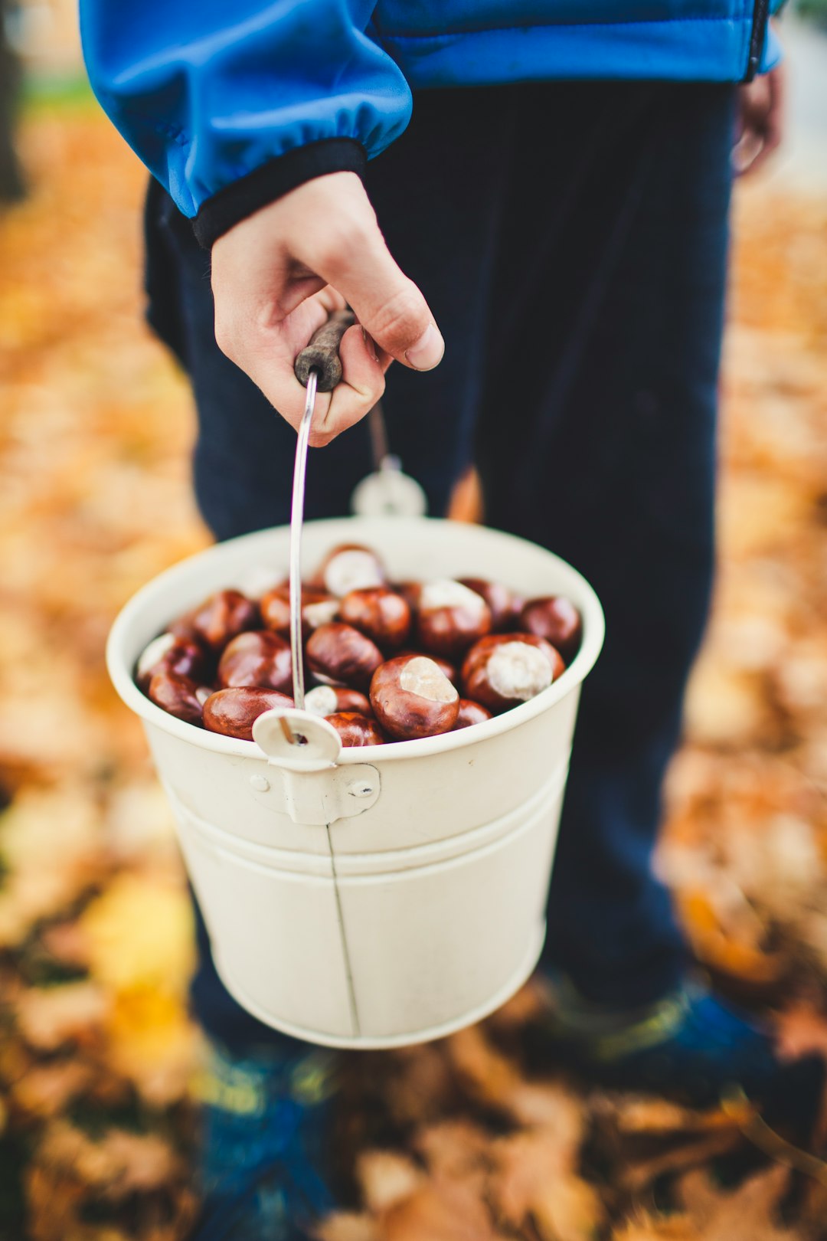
Query: How long is it, the pile of chestnuts at (362,653)? (in centimeters) Leave out the unit.
Result: 15.8
Query: From the camera's point of view, which is nearer: the pile of chestnuts at (362,653) or the navy trousers at (540,424)?
Result: pile of chestnuts
Query: I want to know how far the navy trousers at (540,424) is from the pile of chestnuts at (362,653). (in centimeters) Leave out the unit.
Result: 14.3
Query: The chestnut at (510,669): how wide? (in centimeters) Leave out the unit.
Result: 3.5
